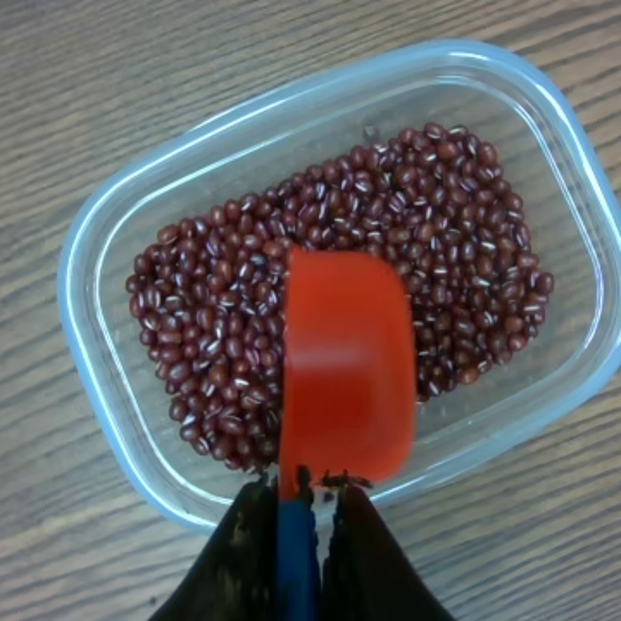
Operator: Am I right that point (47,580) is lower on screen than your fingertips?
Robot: Yes.
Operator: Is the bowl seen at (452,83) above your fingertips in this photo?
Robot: Yes.
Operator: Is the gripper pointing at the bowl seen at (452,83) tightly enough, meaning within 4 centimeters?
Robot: No.
